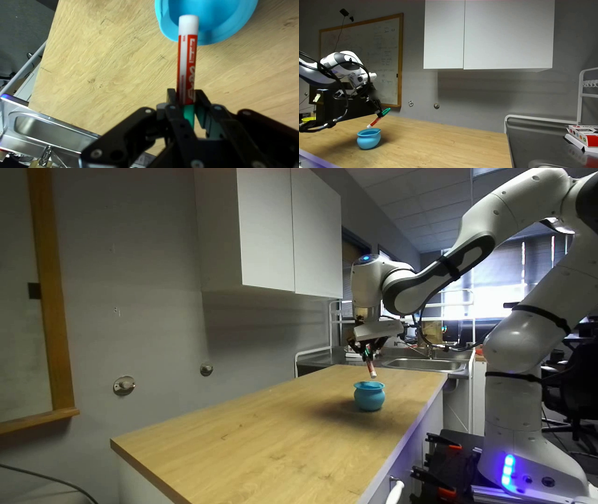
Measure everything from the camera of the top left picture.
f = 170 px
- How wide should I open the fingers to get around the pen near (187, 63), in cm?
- 1.6 cm
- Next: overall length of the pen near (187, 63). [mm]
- 79 mm
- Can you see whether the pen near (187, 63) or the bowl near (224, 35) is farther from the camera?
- The bowl
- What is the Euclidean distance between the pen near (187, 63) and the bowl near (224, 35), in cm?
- 6.9 cm
